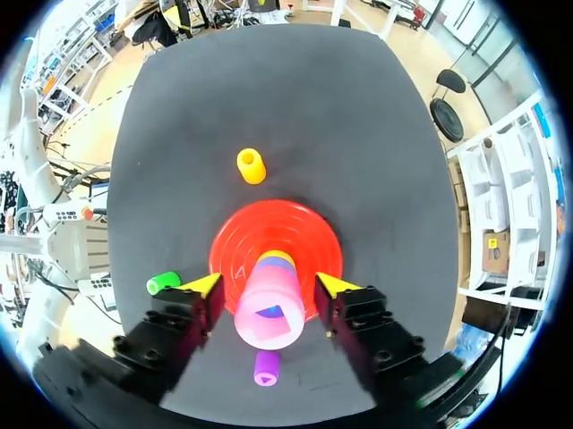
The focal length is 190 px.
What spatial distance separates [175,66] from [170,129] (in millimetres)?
200

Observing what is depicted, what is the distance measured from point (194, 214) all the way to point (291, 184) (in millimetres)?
142

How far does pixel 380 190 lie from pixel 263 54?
34.4 centimetres

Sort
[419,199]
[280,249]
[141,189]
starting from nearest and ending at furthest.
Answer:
[280,249] → [419,199] → [141,189]

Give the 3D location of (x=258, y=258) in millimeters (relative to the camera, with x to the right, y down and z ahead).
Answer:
(-21, 59, 218)

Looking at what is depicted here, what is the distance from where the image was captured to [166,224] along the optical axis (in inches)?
9.96

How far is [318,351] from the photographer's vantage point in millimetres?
218

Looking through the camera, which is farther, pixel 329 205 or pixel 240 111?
pixel 240 111

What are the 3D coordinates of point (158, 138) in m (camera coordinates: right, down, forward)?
(-0.210, -0.127, 0.274)

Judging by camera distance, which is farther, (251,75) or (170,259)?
(251,75)

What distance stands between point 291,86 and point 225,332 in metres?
0.409

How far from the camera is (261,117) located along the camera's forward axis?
10.58 inches

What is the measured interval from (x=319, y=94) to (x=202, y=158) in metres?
0.218

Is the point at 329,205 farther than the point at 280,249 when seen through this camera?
Yes

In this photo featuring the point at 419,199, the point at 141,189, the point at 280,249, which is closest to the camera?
the point at 280,249

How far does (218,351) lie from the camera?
0.729 feet

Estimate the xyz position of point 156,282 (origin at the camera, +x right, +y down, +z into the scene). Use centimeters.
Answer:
(-15.0, 9.3, 19.0)

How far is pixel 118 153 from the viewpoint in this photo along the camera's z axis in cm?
27.7

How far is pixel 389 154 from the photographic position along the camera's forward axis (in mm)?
253

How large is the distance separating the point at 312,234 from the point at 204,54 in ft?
1.460

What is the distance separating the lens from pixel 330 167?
25.4cm

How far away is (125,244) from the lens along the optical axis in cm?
25.2

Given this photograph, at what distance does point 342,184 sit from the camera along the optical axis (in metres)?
0.250
